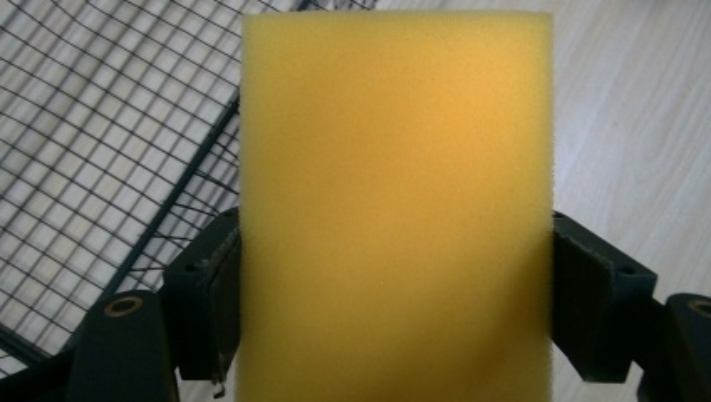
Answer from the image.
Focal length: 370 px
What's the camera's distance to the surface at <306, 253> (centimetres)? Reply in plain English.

It's roughly 7.4cm from the lens.

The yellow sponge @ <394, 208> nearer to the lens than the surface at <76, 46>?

Yes.

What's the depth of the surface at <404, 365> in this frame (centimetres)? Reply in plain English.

I'd estimate 7.5cm.

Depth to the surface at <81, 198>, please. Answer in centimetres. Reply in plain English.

I'd estimate 19.7cm.

